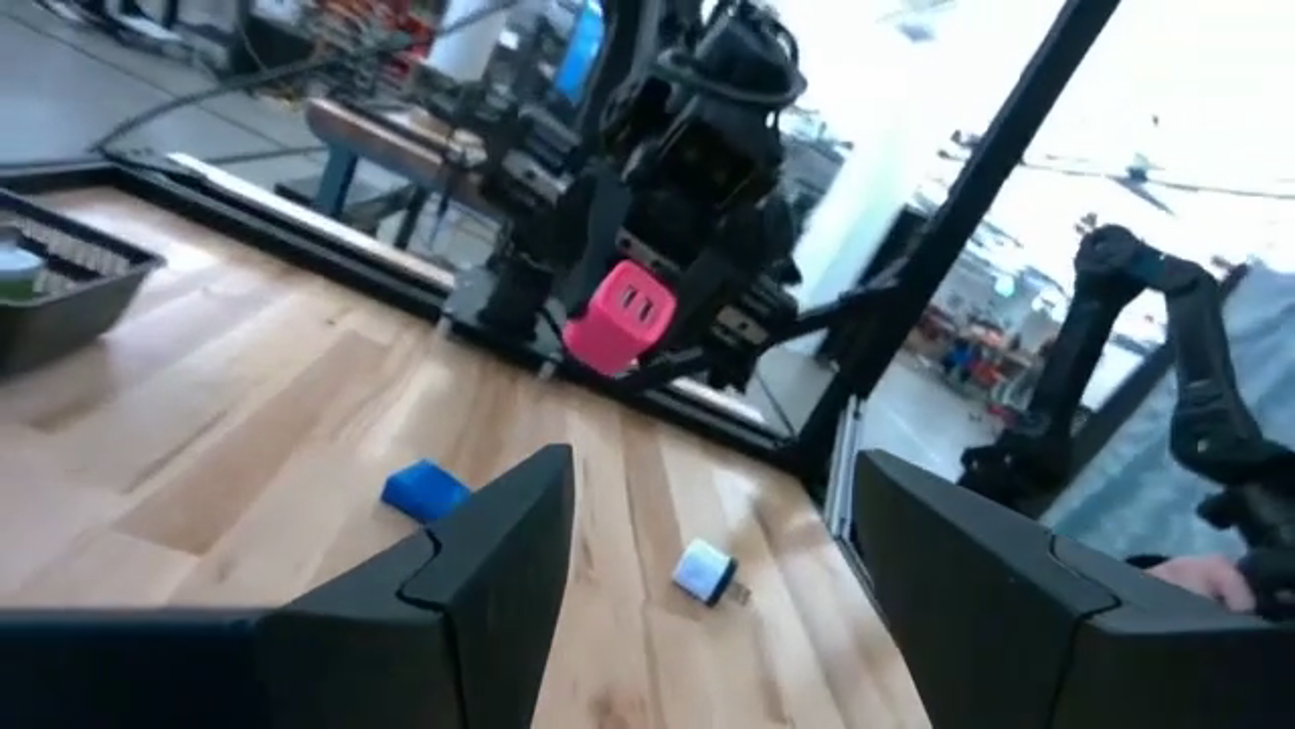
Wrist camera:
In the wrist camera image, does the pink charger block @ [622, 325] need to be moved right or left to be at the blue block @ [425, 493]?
Left.
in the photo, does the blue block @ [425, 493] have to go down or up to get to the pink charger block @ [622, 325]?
Up.
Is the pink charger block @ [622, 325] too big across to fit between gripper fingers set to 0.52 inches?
Yes.
